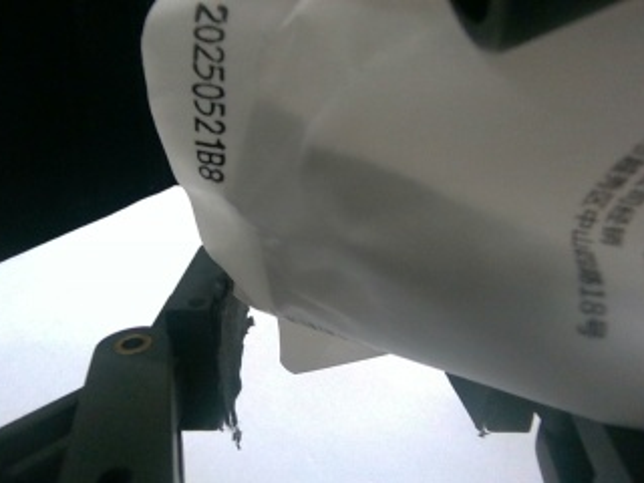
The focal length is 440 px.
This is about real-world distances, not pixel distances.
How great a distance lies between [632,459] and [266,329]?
262 millimetres

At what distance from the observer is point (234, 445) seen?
0.216 metres

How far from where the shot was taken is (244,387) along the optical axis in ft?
0.826

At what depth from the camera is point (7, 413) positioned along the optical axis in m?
0.223

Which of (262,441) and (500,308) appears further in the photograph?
(262,441)

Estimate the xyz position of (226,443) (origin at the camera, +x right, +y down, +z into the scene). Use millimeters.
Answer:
(-48, 101, 216)

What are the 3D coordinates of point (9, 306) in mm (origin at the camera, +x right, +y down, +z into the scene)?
(-229, 48, 306)

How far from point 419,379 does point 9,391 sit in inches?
9.33

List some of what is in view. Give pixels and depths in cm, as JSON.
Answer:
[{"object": "printed white pouch", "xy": [477, 182], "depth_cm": 5.0}]

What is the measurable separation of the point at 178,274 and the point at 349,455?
21.1 cm

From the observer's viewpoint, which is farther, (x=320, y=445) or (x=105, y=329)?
(x=105, y=329)

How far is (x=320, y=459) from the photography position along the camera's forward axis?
0.212 m

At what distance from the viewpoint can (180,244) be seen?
16.11 inches

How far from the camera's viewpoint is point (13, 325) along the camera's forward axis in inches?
11.34

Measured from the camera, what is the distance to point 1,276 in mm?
342

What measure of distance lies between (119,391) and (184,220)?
42.0 centimetres

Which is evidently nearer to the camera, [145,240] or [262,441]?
[262,441]

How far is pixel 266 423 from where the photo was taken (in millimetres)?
230
